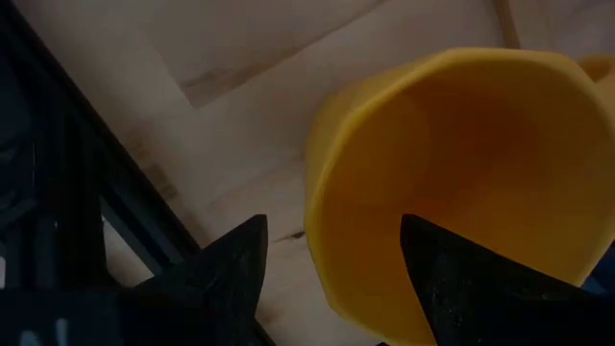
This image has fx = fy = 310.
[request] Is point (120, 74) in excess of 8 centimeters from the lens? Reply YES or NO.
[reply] YES.
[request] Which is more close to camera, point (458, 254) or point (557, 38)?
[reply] Point (458, 254) is nearer.
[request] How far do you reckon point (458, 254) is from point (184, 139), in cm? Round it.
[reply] Close to 15 centimeters.
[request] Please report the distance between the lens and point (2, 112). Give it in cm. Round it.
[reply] 12 centimeters from the camera.
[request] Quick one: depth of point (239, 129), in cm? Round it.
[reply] I'd say 17 centimeters.
